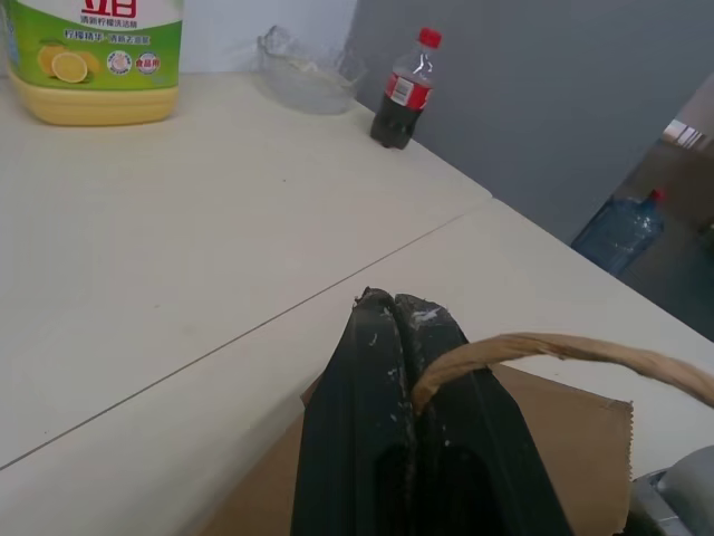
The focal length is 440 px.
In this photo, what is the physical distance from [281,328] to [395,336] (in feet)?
0.875

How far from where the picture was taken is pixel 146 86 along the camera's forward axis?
456mm

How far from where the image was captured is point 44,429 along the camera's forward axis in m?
0.227

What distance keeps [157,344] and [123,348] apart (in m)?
0.020

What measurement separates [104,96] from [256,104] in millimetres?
225

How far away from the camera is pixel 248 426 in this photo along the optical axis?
0.266m

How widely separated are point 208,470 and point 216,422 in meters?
0.029

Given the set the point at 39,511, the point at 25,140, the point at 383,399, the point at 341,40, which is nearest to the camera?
the point at 383,399

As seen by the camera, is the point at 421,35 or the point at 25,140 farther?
the point at 421,35

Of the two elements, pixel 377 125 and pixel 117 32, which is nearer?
pixel 117 32

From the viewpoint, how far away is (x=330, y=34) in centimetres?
77.9

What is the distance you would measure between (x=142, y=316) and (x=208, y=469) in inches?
4.61

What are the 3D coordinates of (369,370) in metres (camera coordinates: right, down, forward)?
(0.002, 0.015, 0.065)

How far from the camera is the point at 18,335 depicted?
26.0 centimetres

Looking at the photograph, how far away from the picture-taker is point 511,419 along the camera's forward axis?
61mm

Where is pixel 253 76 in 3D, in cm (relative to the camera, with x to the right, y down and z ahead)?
(-16.2, -30.8, 69.4)

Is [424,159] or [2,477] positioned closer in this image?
[2,477]

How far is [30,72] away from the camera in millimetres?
397

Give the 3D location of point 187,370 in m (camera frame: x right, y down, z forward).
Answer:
(-0.107, 0.065, 0.280)

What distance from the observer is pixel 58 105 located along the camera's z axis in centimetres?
41.9

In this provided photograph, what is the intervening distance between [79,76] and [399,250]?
1.159ft

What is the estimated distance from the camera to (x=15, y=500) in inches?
7.97

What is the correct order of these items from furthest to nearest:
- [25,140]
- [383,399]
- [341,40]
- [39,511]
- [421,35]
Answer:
[341,40] > [421,35] > [25,140] > [39,511] > [383,399]
